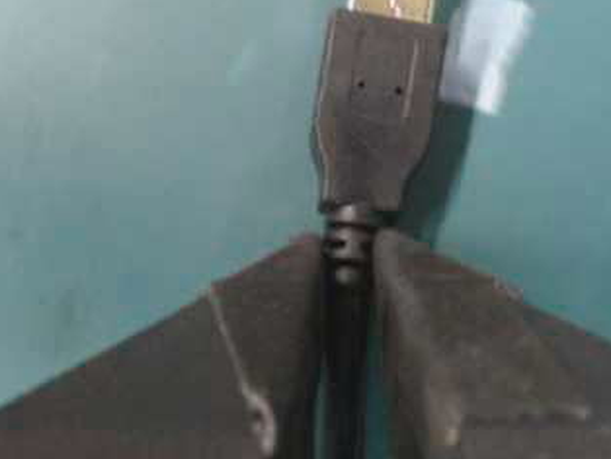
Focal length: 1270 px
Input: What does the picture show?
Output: A black cable with a metal-tipped connector lies between two dark gripper fingers over a teal surface.
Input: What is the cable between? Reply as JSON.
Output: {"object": "cable", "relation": "between", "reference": "two dark gripper fingers"}
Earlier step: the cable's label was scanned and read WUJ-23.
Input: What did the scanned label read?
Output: The scanned label read WUJ-23.
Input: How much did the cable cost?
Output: I can't tell the cable's price from the photo.
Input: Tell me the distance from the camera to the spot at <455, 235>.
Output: Roughly 15.9 cm.
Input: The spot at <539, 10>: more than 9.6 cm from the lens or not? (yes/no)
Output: Yes.
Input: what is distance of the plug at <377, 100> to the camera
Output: Roughly 16.0 cm.
